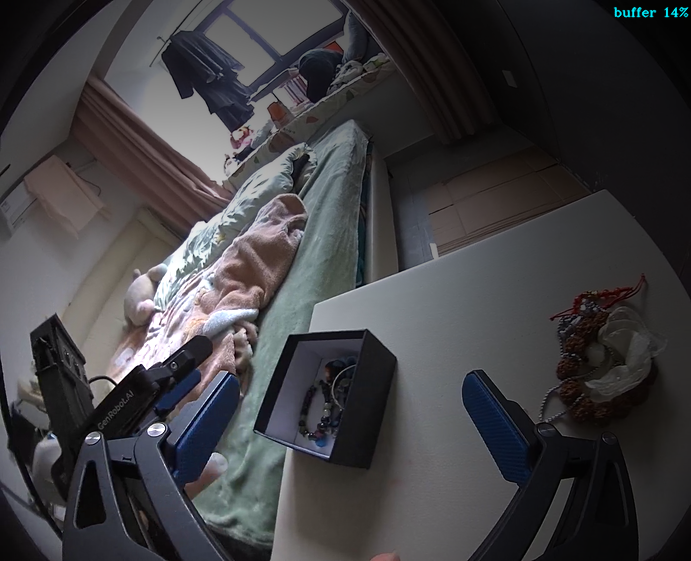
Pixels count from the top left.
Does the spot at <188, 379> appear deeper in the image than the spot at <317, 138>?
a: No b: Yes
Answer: a
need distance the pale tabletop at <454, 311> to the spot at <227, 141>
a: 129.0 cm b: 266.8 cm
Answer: b
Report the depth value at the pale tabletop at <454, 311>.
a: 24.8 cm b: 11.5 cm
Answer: a
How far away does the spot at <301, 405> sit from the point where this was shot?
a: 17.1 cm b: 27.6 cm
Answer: b
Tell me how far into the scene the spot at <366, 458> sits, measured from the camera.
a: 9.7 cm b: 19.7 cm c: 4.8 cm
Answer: b
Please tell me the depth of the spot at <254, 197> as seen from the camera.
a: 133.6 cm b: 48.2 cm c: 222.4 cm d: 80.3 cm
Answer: d
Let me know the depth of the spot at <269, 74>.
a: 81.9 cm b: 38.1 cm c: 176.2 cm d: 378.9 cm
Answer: c
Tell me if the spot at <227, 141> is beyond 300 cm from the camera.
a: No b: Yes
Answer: a
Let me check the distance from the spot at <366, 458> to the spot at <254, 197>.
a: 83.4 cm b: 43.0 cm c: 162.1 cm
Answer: a
